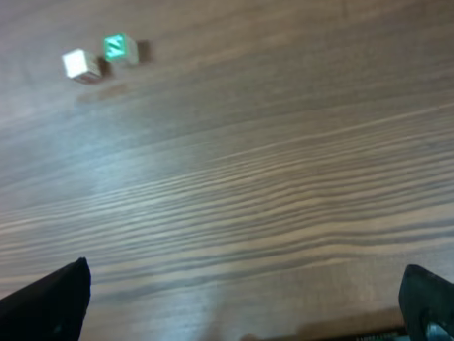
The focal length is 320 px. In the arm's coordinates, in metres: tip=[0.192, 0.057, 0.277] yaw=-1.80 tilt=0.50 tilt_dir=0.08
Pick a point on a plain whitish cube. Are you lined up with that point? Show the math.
Plain whitish cube: at (79, 59)
Where the gripper would land: (287, 203)
Error right in the image ≈ -0.260 m
Error up in the image ≈ 0.180 m
Image right, in the arm's axes = (cos(yaw), sin(yaw)) = (cos(-1.80), sin(-1.80)) = (-0.227, -0.974)
Image up, in the arm's axes = (-sin(yaw), cos(yaw)) = (0.974, -0.227)
Move = error right × image right + error up × image up = -0.260 × (-0.227, -0.974) + 0.180 × (0.974, -0.227) = (0.234, 0.212) m
New position = tip + move = (0.192, 0.057) + (0.234, 0.212) = (0.426, 0.269) m
Length of the move = √(0.234² + 0.212²) = 0.316 m
Lined up (within 0.02 m)? 0.316 ≥ 0.02, so no
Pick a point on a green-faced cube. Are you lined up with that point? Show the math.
Green-faced cube: at (121, 46)
Where the gripper would land: (287, 203)
Error right in the image ≈ -0.202 m
Error up in the image ≈ 0.191 m
Image right, in the arm's axes = (cos(yaw), sin(yaw)) = (cos(-1.80), sin(-1.80)) = (-0.227, -0.974)
Image up, in the arm's axes = (-sin(yaw), cos(yaw)) = (0.974, -0.227)
Move = error right × image right + error up × image up = -0.202 × (-0.227, -0.974) + 0.191 × (0.974, -0.227) = (0.232, 0.153) m
New position = tip + move = (0.192, 0.057) + (0.232, 0.153) = (0.424, 0.210) m
Length of the move = √(0.232² + 0.153²) = 0.278 m
Lined up (within 0.02 m)? 0.278 ≥ 0.02, so no
